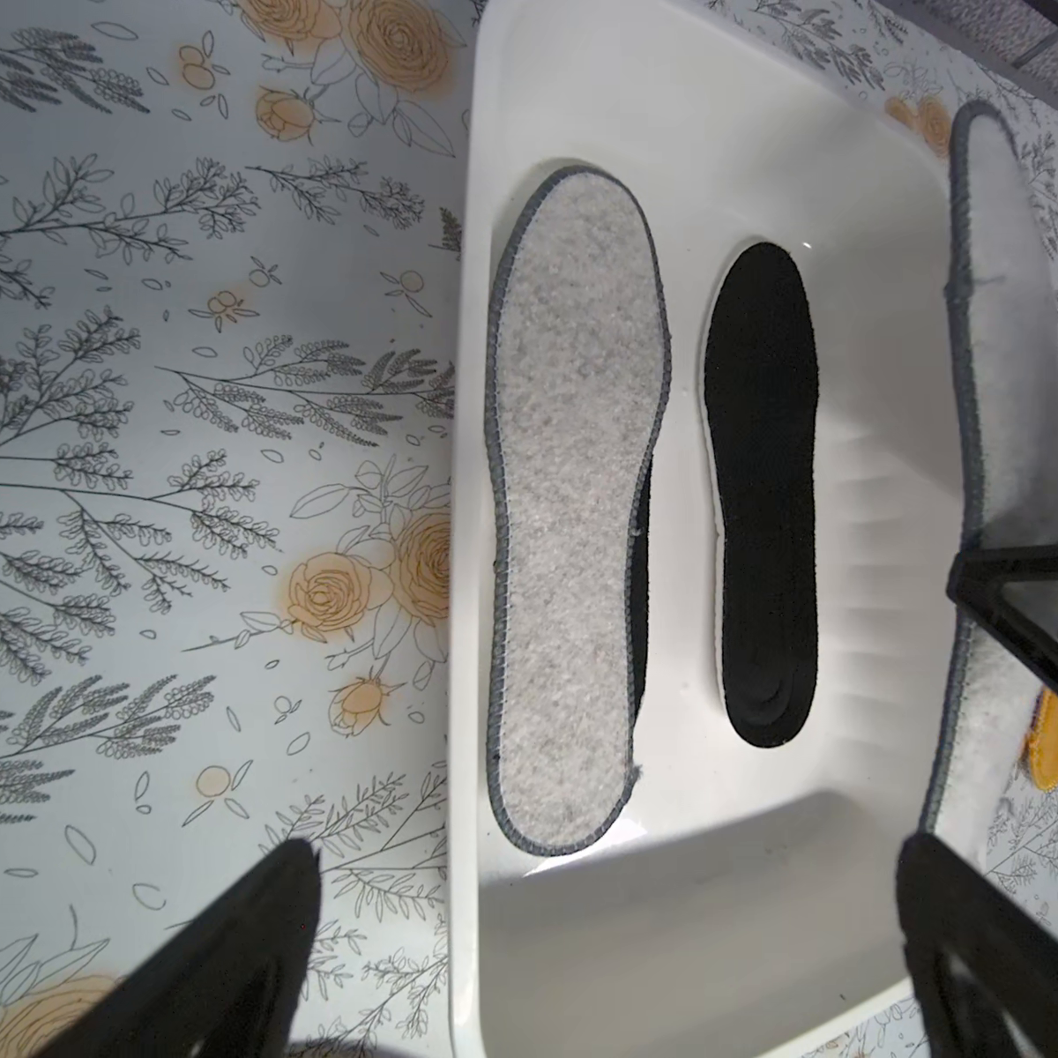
(1) Give the true size of the black insole located at [759, 358] along its longest axis. Report lengths in m. Tell me briefly.
Solution: 0.234m end to end.
(2) How far does the camera sit from the light grey felt insole located at [577, 339]? Report lengths in m. Answer in a sentence.
Solution: Its depth is about 0.242m.
(3) i need the depth for the black insole located at [759, 358]
Report lengths in m. Tell me briefly.
Solution: About 0.298m.
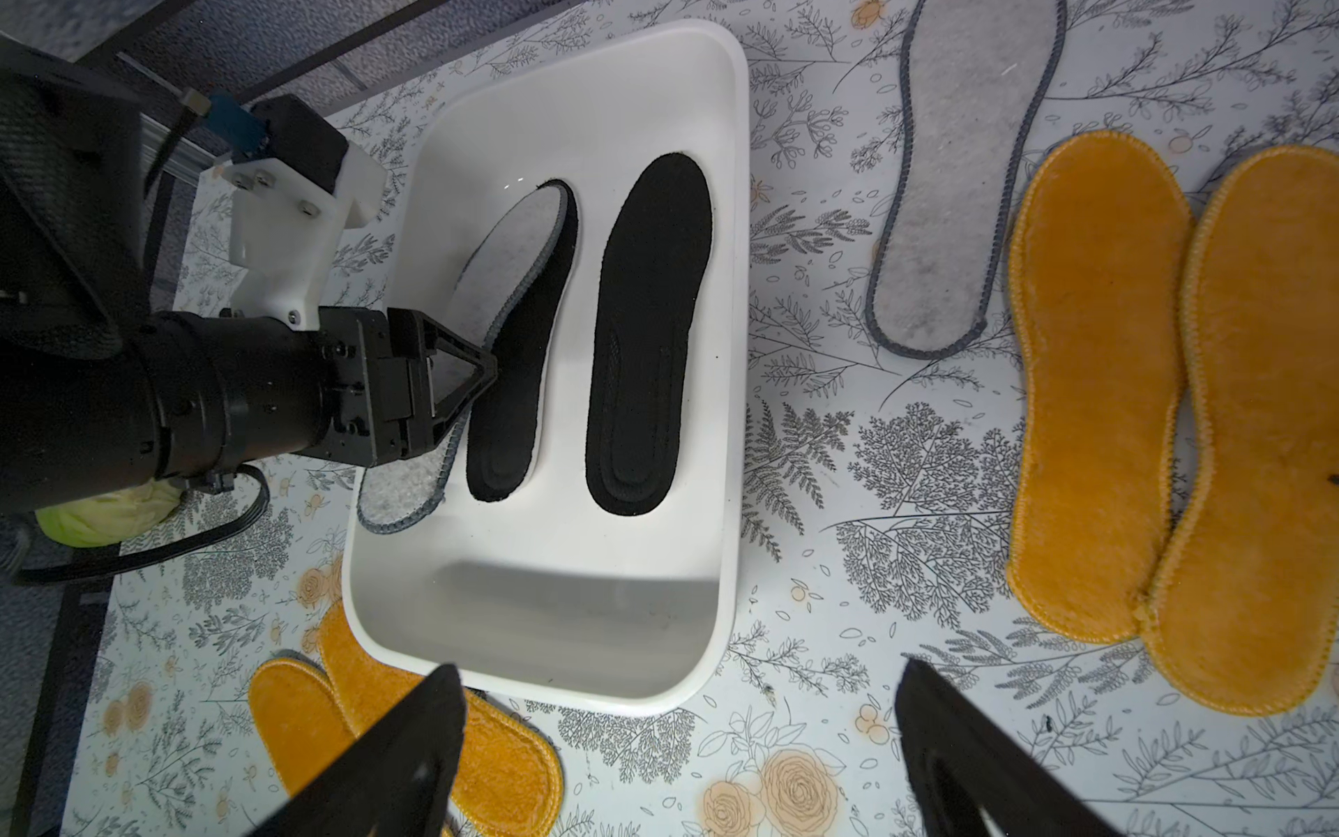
(4) Give the true size of the adjacent orange insole located at [1104, 216] along its longest axis. Report lengths in m. Tell me briefly.
Solution: 0.239m end to end.
(5) How far does the camera sit from the grey felt insole located at [978, 50]? Report lengths in m. Answer in a sentence.
Solution: Its depth is about 0.278m.
(6) i need the depth for the adjacent orange insole located at [1104, 216]
Report lengths in m. Tell me briefly.
Solution: About 0.236m.
